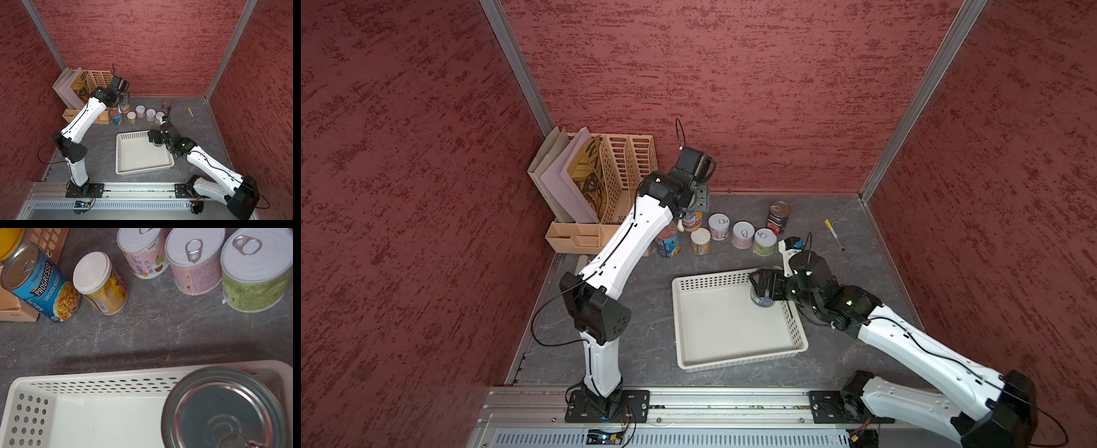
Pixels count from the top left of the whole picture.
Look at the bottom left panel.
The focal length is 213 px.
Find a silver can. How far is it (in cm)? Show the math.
Location: (223, 423)
Endpoints: (165, 447), (285, 413)
Span in pixels = sqrt((285 - 165)^2 + (447 - 413)^2) = 125 px
Real span: about 8.6 cm
Depth = focal length * real span / span in pixels = 213 * 8.6 / 125 = 14.7 cm
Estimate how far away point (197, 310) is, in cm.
31.1
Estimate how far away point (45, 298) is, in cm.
36.2
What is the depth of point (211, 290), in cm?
31.1
